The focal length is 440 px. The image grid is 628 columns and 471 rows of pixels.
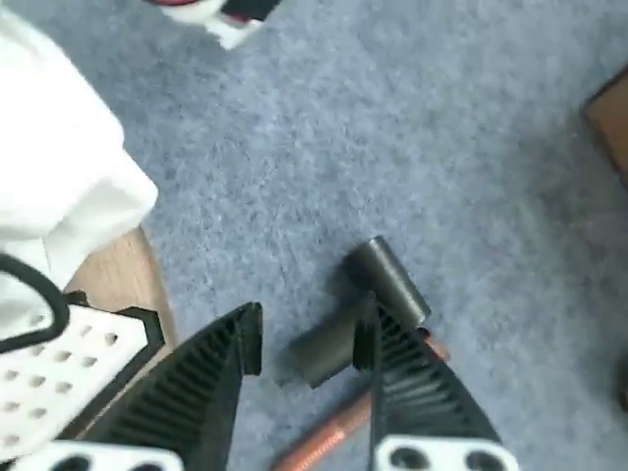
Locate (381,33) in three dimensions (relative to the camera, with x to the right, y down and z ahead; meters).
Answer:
(0.032, -0.086, 0.198)

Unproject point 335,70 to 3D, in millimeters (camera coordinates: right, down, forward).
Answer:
(12, -68, 192)

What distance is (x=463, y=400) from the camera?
3.51 inches

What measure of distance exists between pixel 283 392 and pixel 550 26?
0.198 meters

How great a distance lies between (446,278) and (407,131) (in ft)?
0.205

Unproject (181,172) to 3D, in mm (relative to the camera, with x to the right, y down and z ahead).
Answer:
(-50, -22, 178)

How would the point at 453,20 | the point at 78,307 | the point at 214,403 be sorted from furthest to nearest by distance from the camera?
the point at 453,20 > the point at 78,307 > the point at 214,403

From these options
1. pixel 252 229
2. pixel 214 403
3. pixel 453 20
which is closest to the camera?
pixel 214 403

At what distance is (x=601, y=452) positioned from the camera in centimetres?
16.2

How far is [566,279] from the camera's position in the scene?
17.7cm

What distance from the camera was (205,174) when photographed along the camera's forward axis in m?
0.178

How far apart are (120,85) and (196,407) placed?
0.476 feet

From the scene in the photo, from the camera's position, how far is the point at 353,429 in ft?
0.512

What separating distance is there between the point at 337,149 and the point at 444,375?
0.110 meters

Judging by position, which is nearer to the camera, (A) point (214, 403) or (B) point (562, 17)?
(A) point (214, 403)

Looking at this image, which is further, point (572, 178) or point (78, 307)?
point (572, 178)

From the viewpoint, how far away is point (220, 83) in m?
0.187

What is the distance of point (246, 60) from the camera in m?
0.190

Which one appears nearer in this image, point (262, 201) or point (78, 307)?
point (78, 307)

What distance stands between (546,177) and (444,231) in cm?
5.1

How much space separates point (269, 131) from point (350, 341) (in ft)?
0.293

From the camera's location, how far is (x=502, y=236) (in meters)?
0.180

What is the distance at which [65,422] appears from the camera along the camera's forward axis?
14.5 cm
